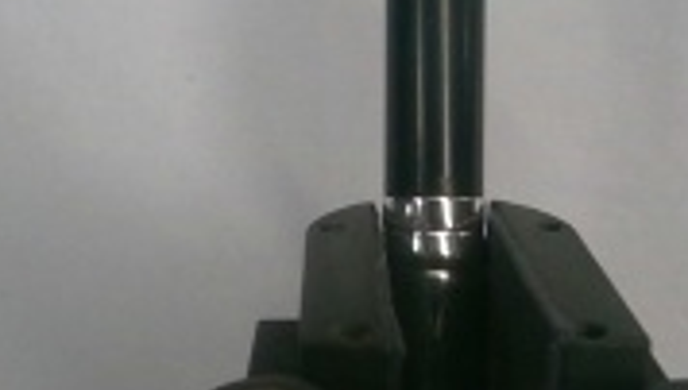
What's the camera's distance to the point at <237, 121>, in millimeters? 165 millimeters from the camera.
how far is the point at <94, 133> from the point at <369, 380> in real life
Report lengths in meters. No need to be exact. roughly 0.11 meters
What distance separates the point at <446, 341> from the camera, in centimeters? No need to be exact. 9 centimeters, roughly.
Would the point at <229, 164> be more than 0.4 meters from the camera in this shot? No.
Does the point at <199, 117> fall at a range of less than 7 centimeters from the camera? No.
